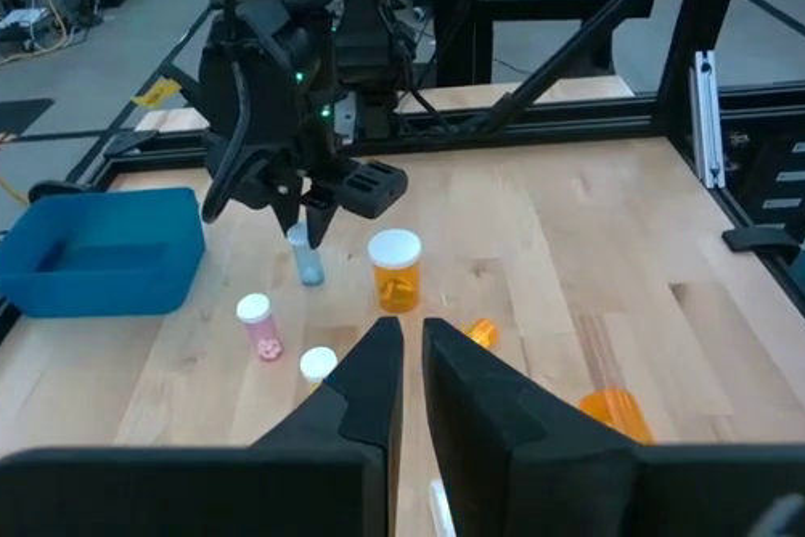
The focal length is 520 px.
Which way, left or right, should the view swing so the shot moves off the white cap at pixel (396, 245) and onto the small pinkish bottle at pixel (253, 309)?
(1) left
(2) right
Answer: (1) left
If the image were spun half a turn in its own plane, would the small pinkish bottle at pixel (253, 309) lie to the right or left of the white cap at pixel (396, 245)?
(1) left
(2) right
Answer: (2) right
